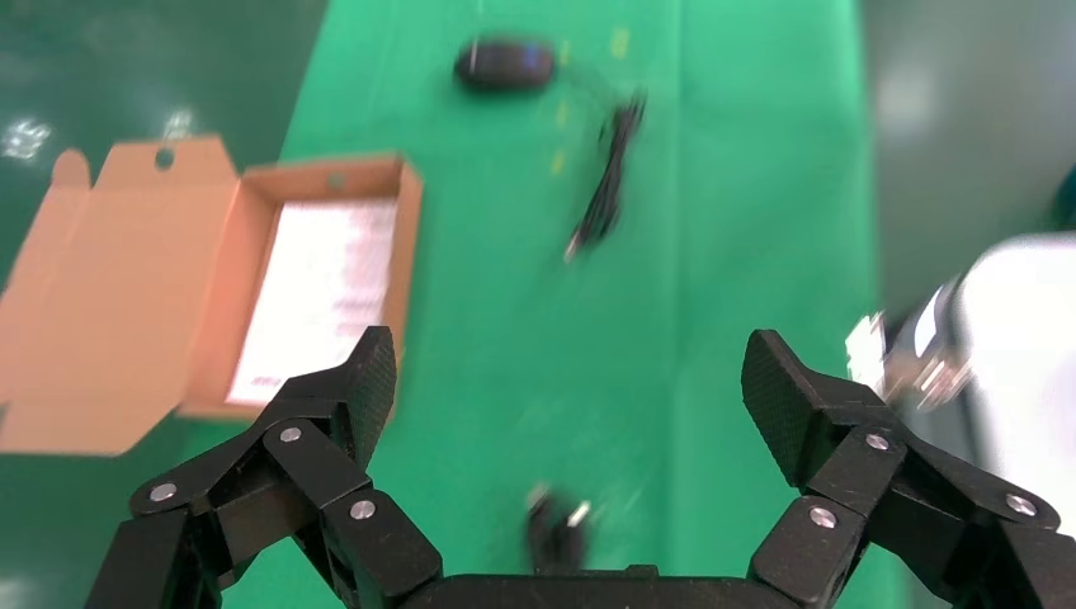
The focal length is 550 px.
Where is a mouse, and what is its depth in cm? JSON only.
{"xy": [503, 64], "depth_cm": 54.1}
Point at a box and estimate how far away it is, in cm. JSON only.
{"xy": [132, 291], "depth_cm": 48.7}
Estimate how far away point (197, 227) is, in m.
0.499
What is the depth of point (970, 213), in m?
0.432
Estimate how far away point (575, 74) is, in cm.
55.4
